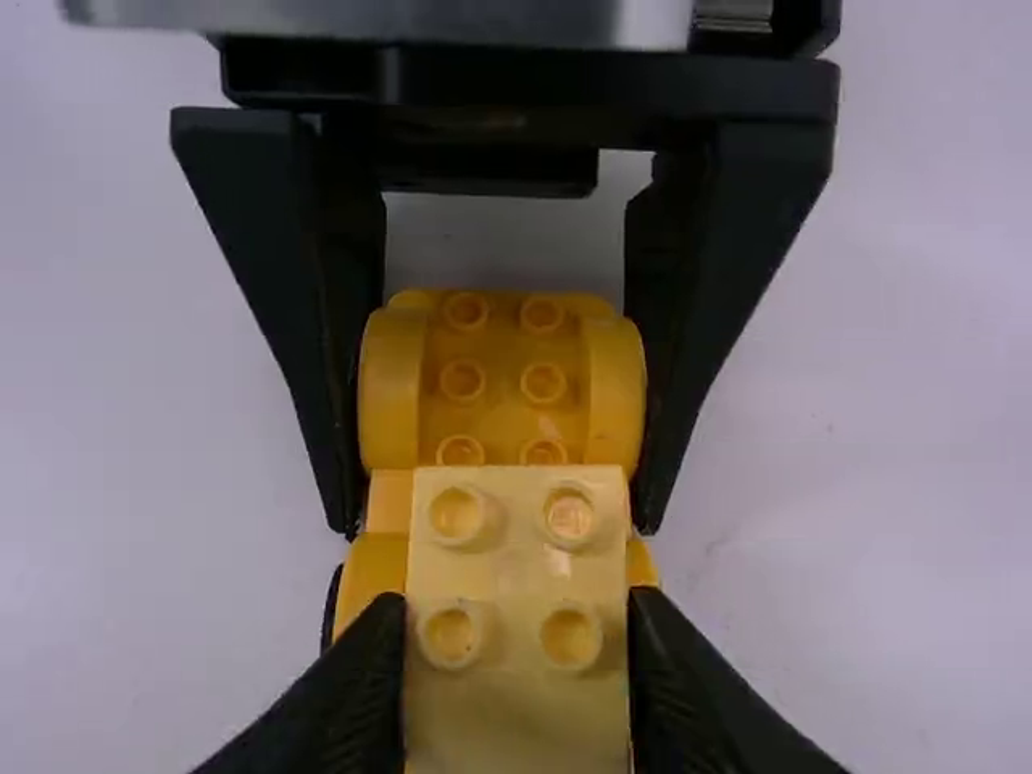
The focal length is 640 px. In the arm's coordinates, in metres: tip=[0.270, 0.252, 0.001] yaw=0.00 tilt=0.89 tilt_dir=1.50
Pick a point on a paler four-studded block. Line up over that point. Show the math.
Paler four-studded block: pixel (518, 555)
Spot straight below the gripper: (522, 626)
Error right in the picture ≈ -0.001 m
Error up in the picture ≈ 0.009 m
Picture right, in the arm's axes = (cos(yaw), sin(yaw)) = (cos(0.00), sin(0.00)) = (1.000, 0.000)
Picture up, in the arm's axes = (-sin(yaw), cos(yaw)) = (0.000, 1.000)
Move = error right × picture right + error up × picture up = -0.001 × (1.000, 0.000) + 0.009 × (0.000, 1.000) = (-0.001, 0.009) m
New position = tip + move = (0.270, 0.252) + (-0.001, 0.009) = (0.269, 0.261) m
Distance to move = √((-0.001)² + 0.009²) = 0.009 m
Lined up to begin with (within 0.02 m)? 0.009 < 0.02, so yes
